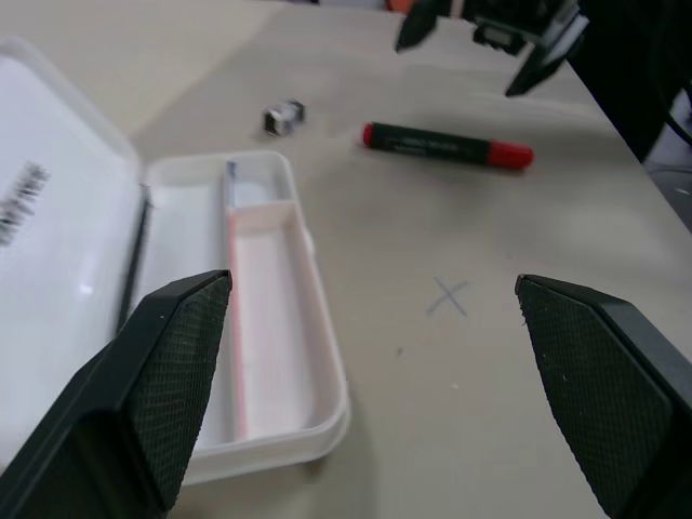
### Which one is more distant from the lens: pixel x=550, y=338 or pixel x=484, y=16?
pixel x=484, y=16

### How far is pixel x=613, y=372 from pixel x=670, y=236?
around 263 mm

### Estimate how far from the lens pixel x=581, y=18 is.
around 269 mm

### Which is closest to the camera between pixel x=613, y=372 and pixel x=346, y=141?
pixel x=613, y=372

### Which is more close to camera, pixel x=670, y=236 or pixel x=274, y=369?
pixel x=274, y=369

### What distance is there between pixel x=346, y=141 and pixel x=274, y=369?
around 203 mm

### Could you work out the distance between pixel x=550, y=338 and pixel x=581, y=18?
around 273 mm

